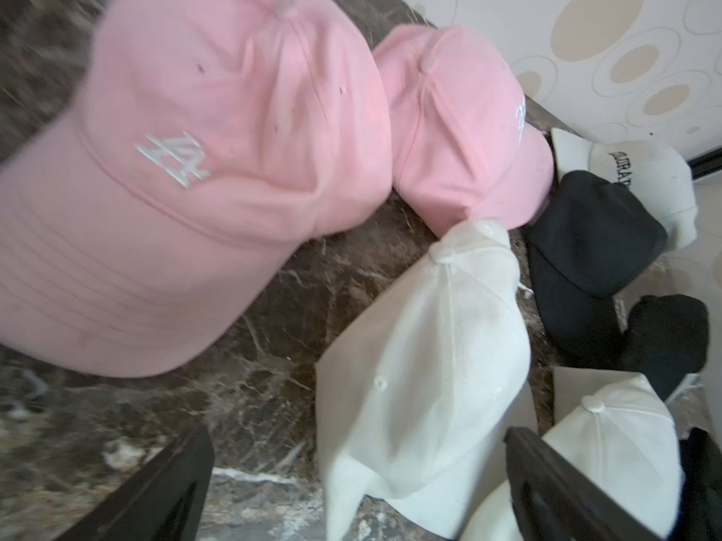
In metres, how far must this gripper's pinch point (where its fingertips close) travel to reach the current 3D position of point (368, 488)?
0.097

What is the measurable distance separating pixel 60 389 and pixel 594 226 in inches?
18.05

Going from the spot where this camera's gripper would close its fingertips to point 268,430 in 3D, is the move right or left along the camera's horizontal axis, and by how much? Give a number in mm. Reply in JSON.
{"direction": "left", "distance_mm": 56}

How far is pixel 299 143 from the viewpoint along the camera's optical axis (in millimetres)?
168

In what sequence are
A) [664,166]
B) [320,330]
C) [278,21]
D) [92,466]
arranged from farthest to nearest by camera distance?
[664,166] → [320,330] → [278,21] → [92,466]

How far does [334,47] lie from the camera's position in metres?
0.175

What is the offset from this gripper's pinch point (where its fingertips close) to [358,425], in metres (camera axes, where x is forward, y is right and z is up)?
(0.056, 0.000, -0.022)

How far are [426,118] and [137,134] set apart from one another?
20.7 cm

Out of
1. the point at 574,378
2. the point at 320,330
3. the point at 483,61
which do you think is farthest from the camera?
the point at 574,378

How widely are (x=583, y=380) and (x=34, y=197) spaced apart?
424 millimetres

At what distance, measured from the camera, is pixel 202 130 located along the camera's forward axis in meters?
0.164

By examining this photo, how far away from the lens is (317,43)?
17.4cm

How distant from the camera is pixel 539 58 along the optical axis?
0.482 metres

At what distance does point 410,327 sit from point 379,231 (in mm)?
127

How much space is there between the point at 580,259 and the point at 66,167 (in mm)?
445

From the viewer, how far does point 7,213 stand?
12.7cm

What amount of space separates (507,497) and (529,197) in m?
0.284

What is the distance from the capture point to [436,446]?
0.145 m

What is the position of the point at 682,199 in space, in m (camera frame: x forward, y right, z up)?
(0.399, 0.418, 0.086)

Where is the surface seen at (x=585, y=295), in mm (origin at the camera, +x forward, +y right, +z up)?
(370, 270, -28)

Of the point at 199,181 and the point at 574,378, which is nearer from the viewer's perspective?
the point at 199,181

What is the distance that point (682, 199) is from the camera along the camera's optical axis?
400mm

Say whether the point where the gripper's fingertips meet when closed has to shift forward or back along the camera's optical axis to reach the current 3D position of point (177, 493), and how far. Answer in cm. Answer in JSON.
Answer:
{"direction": "back", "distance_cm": 1.8}

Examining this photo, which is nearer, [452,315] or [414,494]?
[452,315]

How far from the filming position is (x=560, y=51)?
471mm

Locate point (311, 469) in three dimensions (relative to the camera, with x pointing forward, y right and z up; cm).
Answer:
(19.5, -3.2, -12.0)

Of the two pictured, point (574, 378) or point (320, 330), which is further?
point (574, 378)
